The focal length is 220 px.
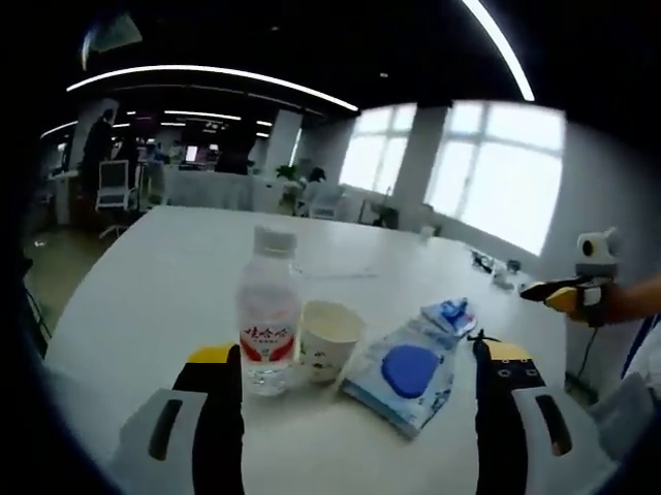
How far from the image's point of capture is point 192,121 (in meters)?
2.052

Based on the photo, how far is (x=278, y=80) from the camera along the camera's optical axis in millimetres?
2763

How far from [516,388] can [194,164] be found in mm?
3530

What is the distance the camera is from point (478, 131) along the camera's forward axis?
2162 millimetres

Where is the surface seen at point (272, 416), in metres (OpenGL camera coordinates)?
(-0.079, -0.163, -0.164)

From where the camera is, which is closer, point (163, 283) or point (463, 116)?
point (163, 283)

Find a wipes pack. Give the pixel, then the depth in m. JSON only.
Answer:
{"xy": [405, 372], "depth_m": 0.259}

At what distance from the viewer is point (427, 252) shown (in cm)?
106.0

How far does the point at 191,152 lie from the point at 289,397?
3.452 metres

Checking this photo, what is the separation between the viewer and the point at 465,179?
2404mm

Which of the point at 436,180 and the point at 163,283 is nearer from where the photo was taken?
the point at 163,283

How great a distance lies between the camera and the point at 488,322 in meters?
0.475

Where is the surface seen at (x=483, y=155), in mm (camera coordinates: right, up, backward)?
(1631, 1210, -2157)

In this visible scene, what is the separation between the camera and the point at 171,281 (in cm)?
29.9

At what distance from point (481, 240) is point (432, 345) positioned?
2.391 m

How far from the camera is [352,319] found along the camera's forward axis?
240mm

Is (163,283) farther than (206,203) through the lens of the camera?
No

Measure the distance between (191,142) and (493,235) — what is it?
4134 millimetres

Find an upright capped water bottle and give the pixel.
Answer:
[268,325]
